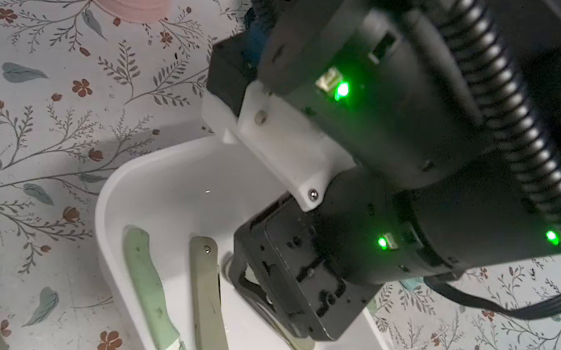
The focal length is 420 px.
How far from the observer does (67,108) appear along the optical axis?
1.116ft

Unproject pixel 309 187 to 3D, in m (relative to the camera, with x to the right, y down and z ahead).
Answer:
(0.014, 0.007, 0.216)

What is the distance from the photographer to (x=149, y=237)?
1.066 ft

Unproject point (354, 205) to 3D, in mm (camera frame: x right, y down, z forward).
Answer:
(33, 14, 199)

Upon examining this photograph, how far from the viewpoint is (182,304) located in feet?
1.03

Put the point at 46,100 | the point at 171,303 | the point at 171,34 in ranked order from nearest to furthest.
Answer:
the point at 171,303
the point at 46,100
the point at 171,34

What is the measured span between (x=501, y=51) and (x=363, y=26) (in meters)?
0.03

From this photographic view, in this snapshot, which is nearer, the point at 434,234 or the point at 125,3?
the point at 434,234

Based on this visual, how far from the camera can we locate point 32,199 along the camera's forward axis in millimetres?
292

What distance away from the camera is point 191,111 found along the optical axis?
40.4 cm

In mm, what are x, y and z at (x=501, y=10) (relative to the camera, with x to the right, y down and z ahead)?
(48, -33, 103)

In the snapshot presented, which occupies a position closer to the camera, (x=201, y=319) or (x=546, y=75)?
(x=546, y=75)

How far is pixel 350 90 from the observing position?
0.12m

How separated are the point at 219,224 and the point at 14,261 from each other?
0.526ft

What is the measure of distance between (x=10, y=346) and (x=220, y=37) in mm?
346

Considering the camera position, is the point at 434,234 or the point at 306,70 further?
the point at 434,234

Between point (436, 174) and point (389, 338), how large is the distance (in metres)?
0.31

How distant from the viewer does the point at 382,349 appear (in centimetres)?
31.7

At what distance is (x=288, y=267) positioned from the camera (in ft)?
0.68

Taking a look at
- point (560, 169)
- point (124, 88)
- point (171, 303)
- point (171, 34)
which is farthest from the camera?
point (171, 34)

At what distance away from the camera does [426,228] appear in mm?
168

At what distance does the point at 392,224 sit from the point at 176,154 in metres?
0.17

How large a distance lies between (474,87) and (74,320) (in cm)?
27.3
